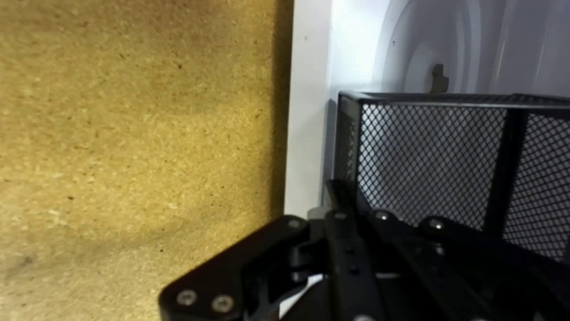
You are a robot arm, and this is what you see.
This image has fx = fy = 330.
Prompt: Based on this photo, what's the distance between the surface at (36, 154) and the surface at (204, 164)?
A: 5.1 inches
B: 3.4 inches
Response: B

Prompt: Could you figure out which of the surface at (33, 255) and the black basket seen at (430, 155) is farther away?
A: the black basket seen at (430, 155)
B: the surface at (33, 255)
Response: A

Prompt: Please determine whether the surface at (36, 154) is closer to the camera than the surface at (160, 217).
A: Yes
B: No
Response: A

